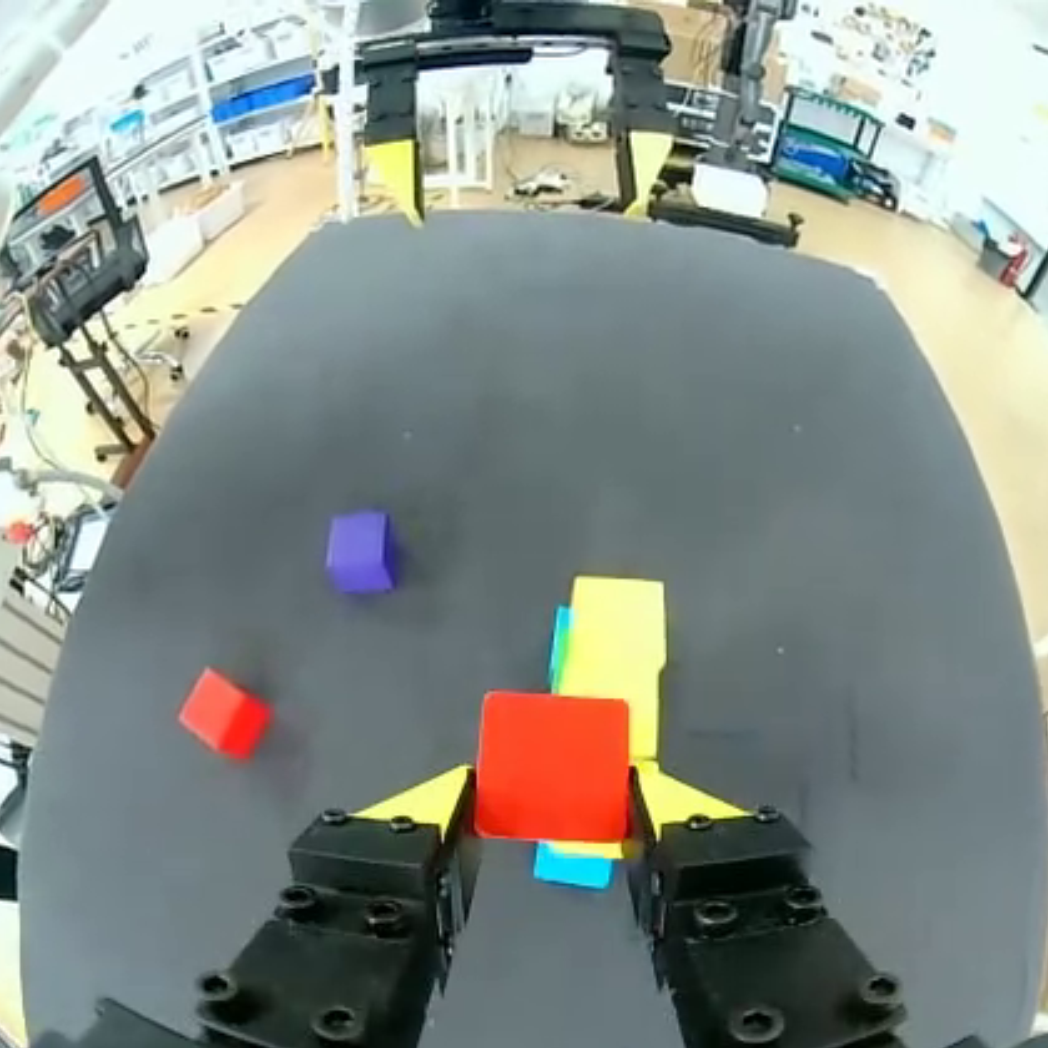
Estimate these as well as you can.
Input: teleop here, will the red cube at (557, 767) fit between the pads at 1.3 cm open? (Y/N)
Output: N.
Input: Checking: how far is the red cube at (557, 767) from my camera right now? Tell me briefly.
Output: Seen from the camera, the red cube at (557, 767) lies at a depth of 0.097 m.
